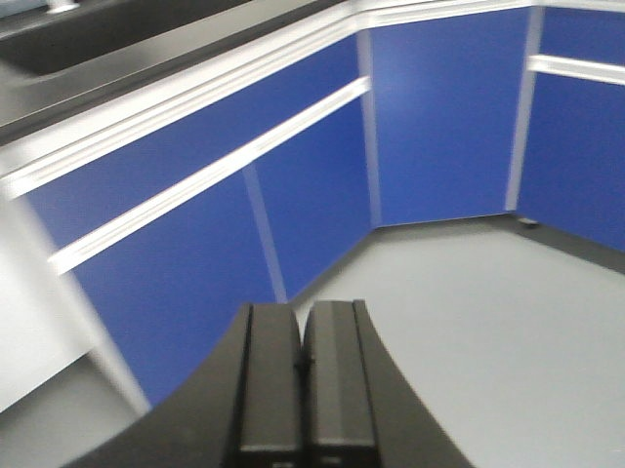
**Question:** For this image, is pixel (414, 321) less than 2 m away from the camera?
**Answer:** yes

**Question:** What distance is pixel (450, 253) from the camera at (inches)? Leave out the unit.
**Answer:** 51.8

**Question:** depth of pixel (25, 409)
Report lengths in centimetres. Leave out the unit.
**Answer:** 113.9

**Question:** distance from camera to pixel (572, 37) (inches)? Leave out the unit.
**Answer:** 40.3

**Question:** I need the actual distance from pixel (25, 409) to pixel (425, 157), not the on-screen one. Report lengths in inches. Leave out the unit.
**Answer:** 45.5

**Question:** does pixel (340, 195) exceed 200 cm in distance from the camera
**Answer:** no

